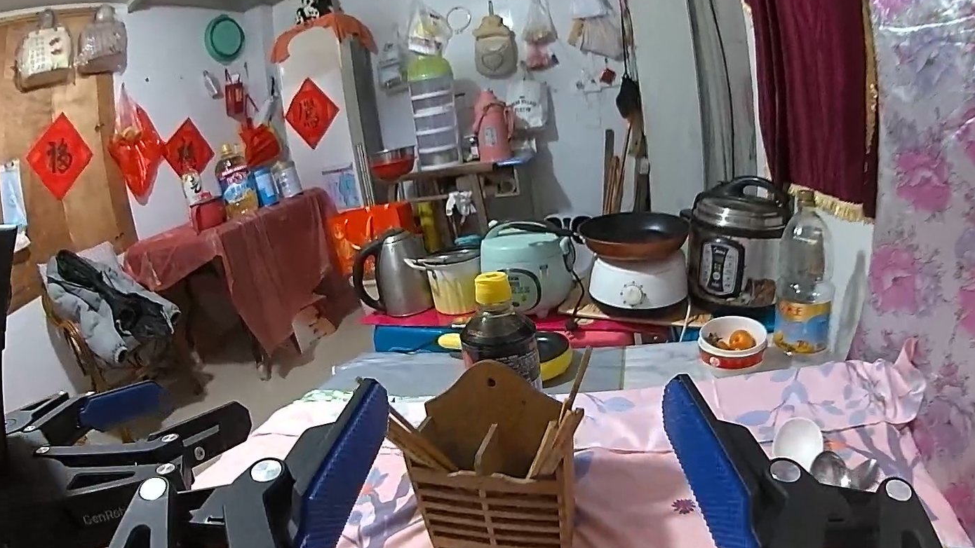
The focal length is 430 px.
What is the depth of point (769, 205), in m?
0.829
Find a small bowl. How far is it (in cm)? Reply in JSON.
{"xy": [718, 357], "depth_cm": 62.2}
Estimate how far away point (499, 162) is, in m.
2.116
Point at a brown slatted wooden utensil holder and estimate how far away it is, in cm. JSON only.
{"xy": [488, 420], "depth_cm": 39.3}
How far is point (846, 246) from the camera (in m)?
0.676
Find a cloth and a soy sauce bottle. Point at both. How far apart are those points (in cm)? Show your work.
Cloth: at (273, 253), depth ≈ 172.2 cm
Soy sauce bottle: at (499, 335), depth ≈ 39.3 cm
Offset across the image ≈ 112.7 cm
Depth offset = 172.2 − 39.3 = 132.9 cm
Straight-line distance = √(offset across the image² + depth offset²) = √(112.7² + 132.9²) = 174.3 cm
